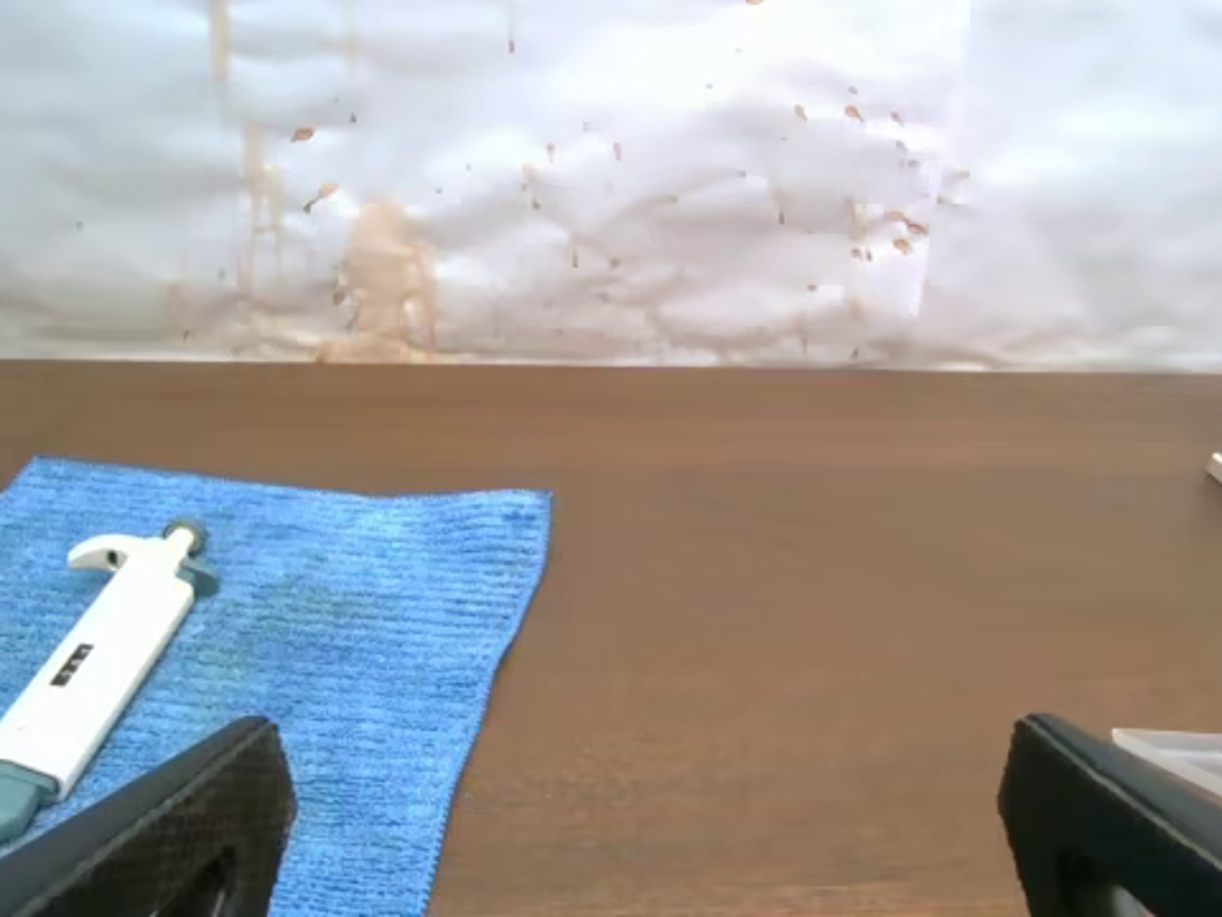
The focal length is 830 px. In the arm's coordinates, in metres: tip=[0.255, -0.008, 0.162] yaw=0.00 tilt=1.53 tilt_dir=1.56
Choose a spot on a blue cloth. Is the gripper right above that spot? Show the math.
Blue cloth: at (347, 638)
Where the gripper would land: below the image
Error right in the image ≈ -0.119 m
Error up in the image ≈ 0.190 m
Image right, in the arm's axes = (cos(yaw), sin(yaw)) = (cos(0.00), sin(0.00)) = (1.000, 0.000)
Image up, in the arm's axes = (-sin(yaw), cos(yaw)) = (0.000, 1.000)
Move = error right * image right + error up * image up = -0.119 * (1.000, 0.000) + 0.190 * (0.000, 1.000) = (-0.119, 0.190) m
New position = tip + move = (0.255, -0.008) + (-0.119, 0.190) = (0.136, 0.182) m
Length of the move = sqrt((-0.119)^2 + 0.190^2) = 0.224 m
Lined up (within 0.02 m)? 0.224 >= 0.02, so no
